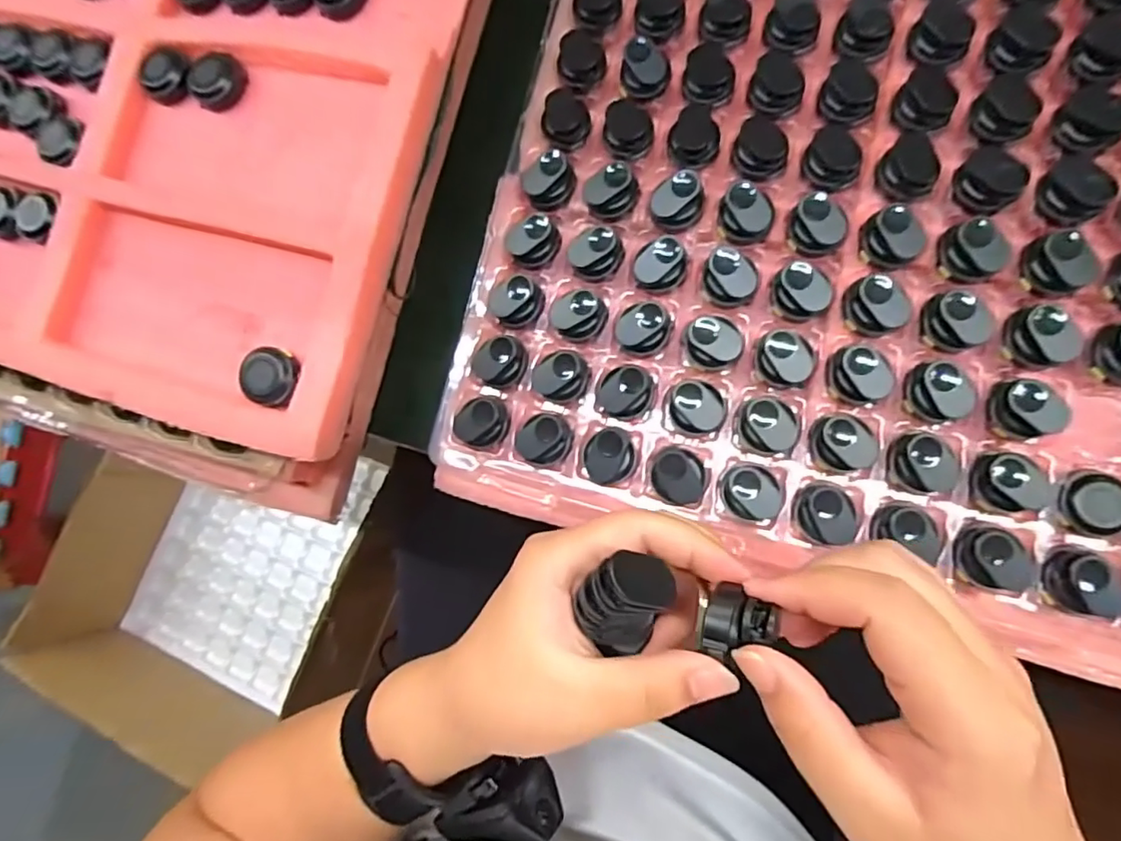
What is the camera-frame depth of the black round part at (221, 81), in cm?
31.8
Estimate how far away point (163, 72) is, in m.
0.32
